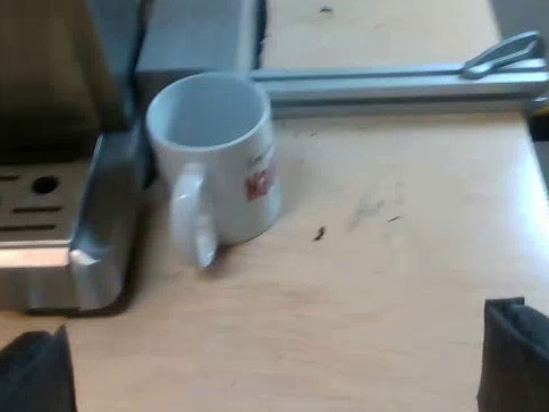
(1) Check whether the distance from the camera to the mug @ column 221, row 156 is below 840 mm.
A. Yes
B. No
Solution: A.
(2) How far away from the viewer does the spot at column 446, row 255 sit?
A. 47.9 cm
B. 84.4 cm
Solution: A.
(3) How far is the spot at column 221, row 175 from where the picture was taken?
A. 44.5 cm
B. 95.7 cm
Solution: A.
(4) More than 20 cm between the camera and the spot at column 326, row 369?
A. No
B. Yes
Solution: B.
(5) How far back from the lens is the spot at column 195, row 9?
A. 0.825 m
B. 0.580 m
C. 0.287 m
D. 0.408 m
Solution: B.
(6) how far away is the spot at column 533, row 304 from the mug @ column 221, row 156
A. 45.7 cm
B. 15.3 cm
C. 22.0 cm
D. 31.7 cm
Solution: C.
